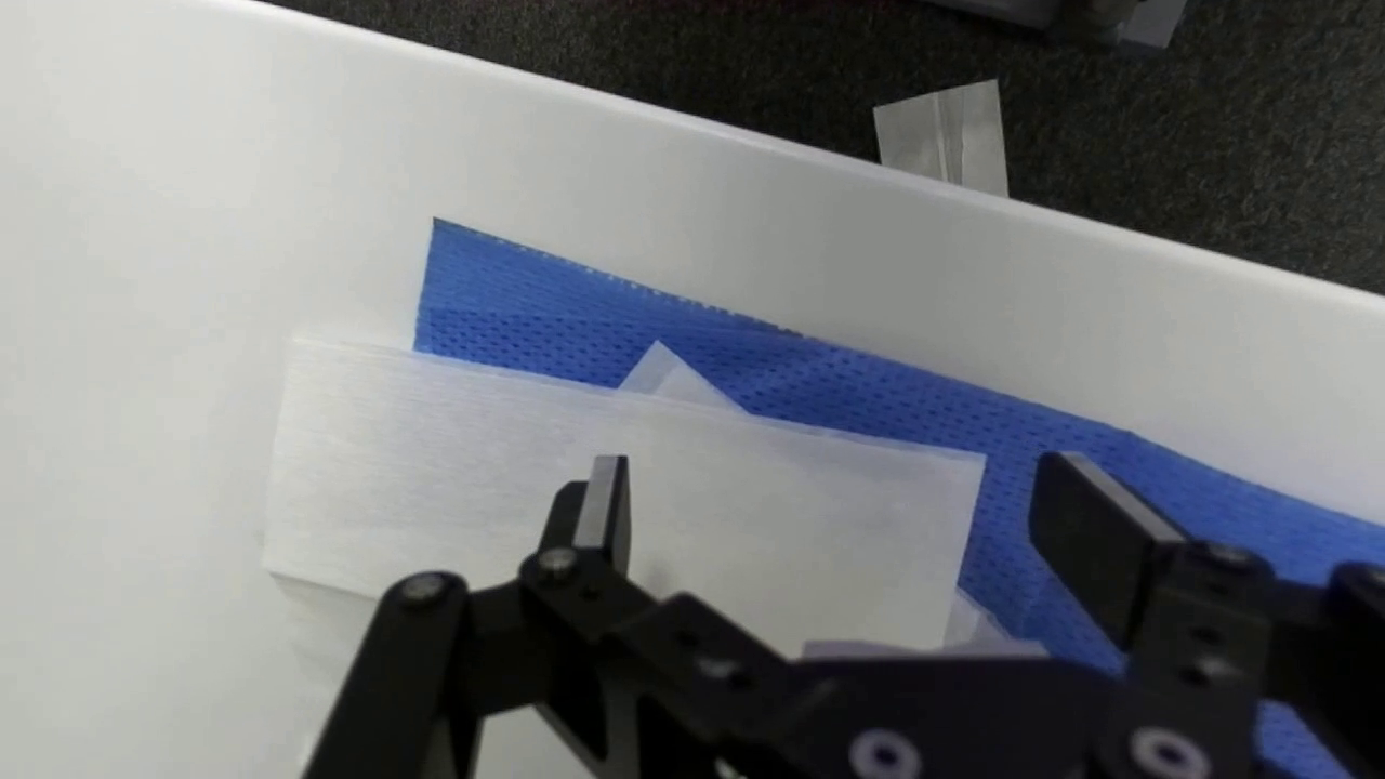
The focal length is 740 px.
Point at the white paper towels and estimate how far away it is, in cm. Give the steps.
Position in the image: (801, 529)
Opposite edges: (272, 454), (956, 577)
Apparent size = √((956 - 272)² + (577 - 454)²) = 695 px
Physical size ≈ 19.8 cm
Distance = focal length · physical size / apparent size = 740 · 19.8 / 695 = 21.1 cm
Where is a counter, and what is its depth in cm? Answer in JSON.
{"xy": [162, 249], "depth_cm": 24.3}
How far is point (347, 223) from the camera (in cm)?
22.3
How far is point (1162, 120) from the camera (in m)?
0.921
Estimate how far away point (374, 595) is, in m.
0.222
